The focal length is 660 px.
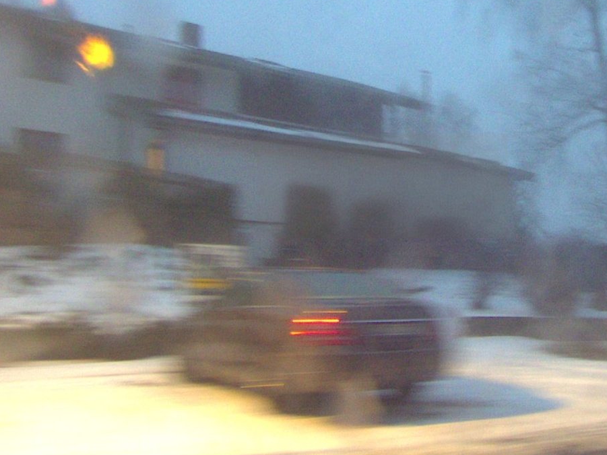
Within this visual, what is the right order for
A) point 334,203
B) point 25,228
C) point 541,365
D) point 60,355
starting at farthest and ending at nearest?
point 334,203
point 25,228
point 60,355
point 541,365

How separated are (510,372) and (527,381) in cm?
64

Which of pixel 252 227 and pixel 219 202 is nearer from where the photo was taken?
pixel 219 202

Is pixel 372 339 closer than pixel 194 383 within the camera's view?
Yes

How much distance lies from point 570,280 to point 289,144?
11705 mm

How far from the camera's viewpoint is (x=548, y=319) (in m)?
14.3

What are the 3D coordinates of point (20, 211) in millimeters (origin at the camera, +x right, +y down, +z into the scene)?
(-5446, -273, 14366)

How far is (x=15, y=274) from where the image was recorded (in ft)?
42.3

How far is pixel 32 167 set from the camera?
1476cm

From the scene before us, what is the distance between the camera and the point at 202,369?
32.6 feet

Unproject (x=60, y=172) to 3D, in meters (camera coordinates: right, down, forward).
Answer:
(-4.94, -1.07, 15.11)

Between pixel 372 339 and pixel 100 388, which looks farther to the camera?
pixel 100 388

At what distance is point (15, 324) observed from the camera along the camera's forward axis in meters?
10.7

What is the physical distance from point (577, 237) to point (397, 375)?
9.71 metres

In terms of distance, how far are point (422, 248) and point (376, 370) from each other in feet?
65.4

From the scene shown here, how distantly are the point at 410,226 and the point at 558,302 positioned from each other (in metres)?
11.0

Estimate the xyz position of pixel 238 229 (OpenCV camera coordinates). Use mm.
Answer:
(-1976, 68, 22110)

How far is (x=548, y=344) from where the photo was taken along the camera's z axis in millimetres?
12653

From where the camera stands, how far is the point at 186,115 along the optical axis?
21.1 m

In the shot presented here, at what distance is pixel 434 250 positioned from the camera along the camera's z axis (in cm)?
2582

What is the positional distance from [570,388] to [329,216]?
38.8ft

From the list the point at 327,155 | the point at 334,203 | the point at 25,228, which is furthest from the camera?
the point at 327,155

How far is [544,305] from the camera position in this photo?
14.5m
